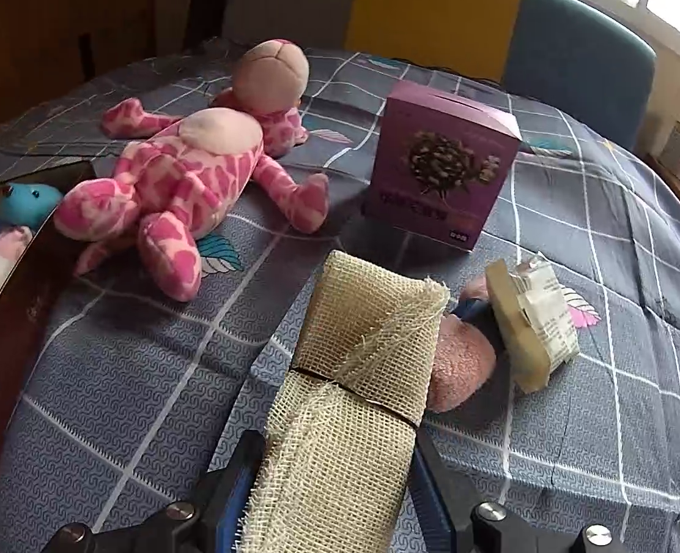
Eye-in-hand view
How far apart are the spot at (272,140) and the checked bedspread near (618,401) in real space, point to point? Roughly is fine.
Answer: About 39cm
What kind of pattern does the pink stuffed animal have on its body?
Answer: It has darker pink patches on a lighter pink background, a bit like a giraffe's.
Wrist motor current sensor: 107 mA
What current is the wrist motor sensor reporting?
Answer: 107 mA
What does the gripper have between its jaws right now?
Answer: It has a folded bundle of coarse, beige woven fabric with a dark band around it.
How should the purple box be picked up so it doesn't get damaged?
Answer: Grip its sides gently, without crushing it.
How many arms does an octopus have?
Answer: Eight
